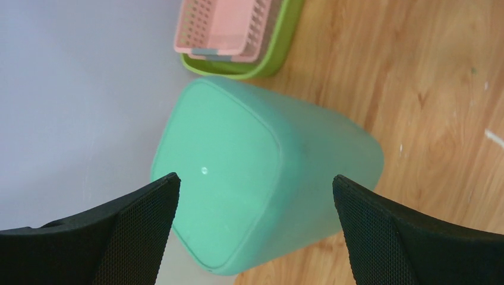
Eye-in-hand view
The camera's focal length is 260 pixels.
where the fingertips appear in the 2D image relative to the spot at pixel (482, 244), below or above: above
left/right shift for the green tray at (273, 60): 2.6 cm right
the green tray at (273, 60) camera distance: 47.1 cm
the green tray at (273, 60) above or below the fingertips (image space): above
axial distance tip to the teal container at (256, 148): 6.0 cm
